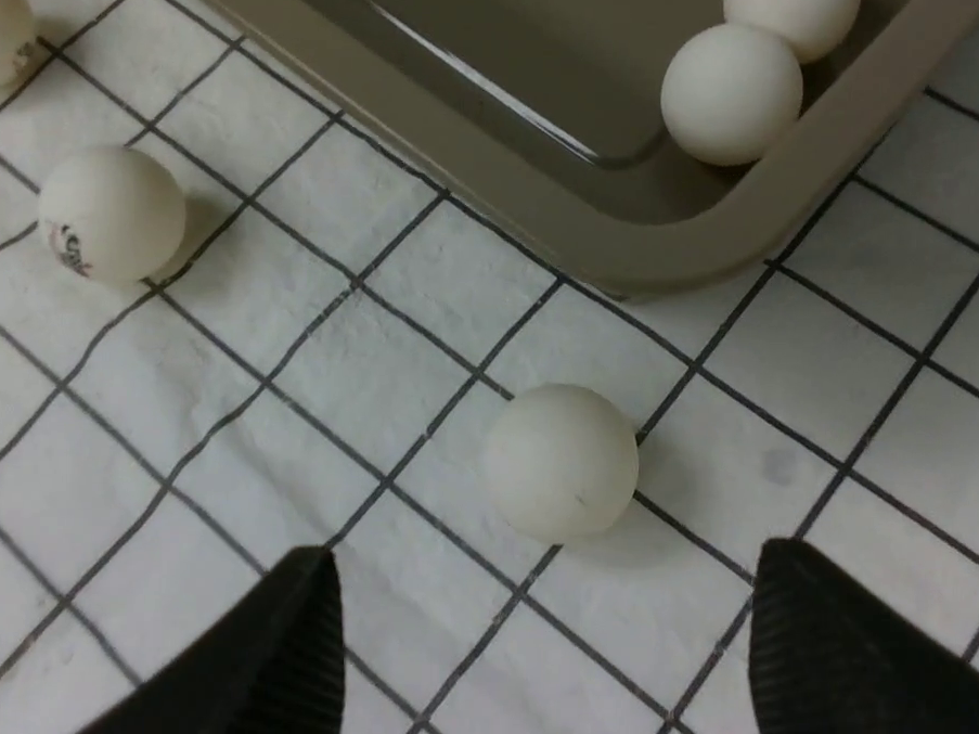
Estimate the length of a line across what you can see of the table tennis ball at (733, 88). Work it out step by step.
Physical size ≈ 3.9 cm
Endpoints: (678, 144), (781, 41)
Apparent size = √((781 - 678)² + (144 - 41)²) = 146 px
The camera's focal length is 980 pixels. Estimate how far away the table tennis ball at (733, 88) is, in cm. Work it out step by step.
Depth = focal length × physical size / apparent size = 980 × 3.9 / 146 = 26.2 cm
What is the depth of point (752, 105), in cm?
27.1
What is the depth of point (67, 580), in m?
0.269
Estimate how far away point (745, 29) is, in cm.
27.9
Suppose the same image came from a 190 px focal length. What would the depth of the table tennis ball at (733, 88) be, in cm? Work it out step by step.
Depth = focal length × physical size / apparent size = 190 × 3.9 / 146 = 5.1 cm
